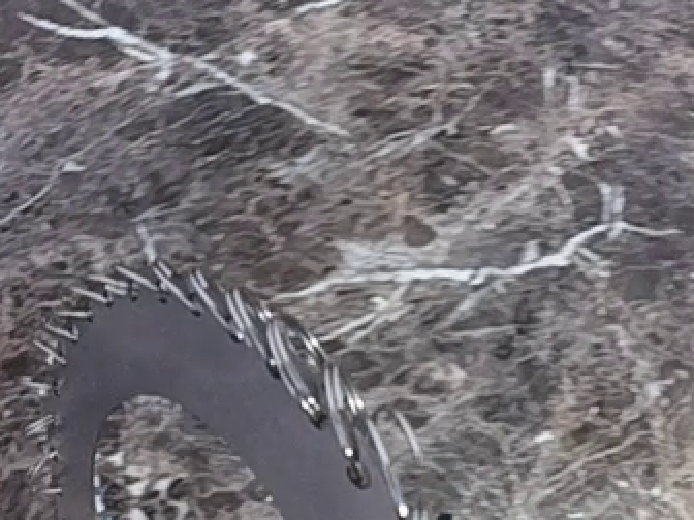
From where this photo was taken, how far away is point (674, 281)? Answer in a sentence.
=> In camera coordinates, point (674, 281) has a depth of 35.8 centimetres.
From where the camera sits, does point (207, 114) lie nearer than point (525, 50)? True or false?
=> true
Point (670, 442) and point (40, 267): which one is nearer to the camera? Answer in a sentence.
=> Of the two, point (670, 442) and point (40, 267), the one nearest the camera is point (40, 267).
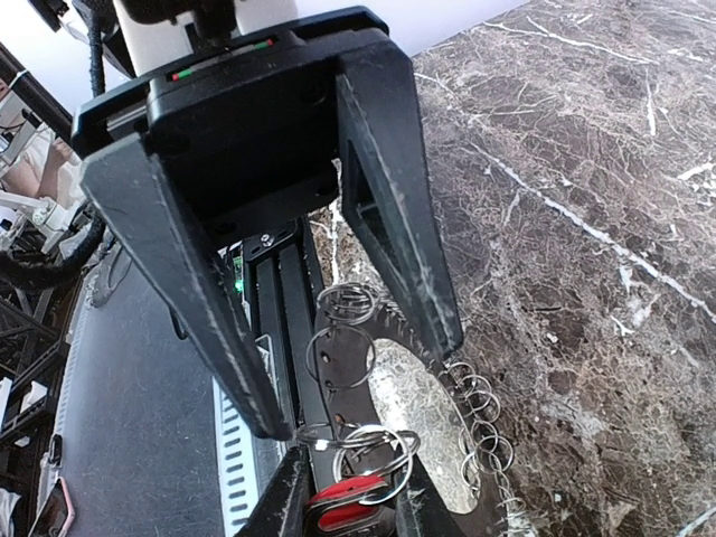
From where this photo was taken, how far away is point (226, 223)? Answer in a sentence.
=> In camera coordinates, point (226, 223) has a depth of 12.9 centimetres.
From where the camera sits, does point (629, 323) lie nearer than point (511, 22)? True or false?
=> true
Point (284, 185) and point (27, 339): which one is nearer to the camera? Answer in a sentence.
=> Of the two, point (284, 185) and point (27, 339), the one nearest the camera is point (284, 185).
